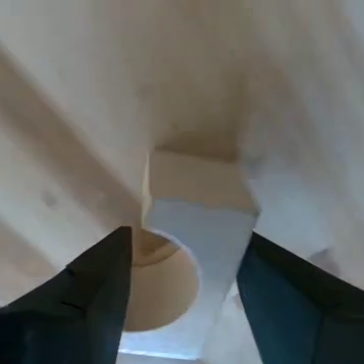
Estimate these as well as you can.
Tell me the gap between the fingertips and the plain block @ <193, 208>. 3.3 cm
